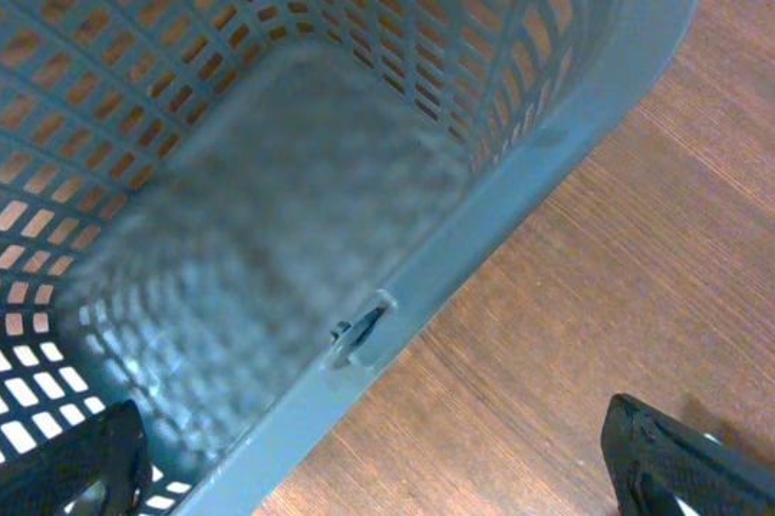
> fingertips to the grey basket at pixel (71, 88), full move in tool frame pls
left: 7.7 in; up: 1.6 in; forward: 9.5 in
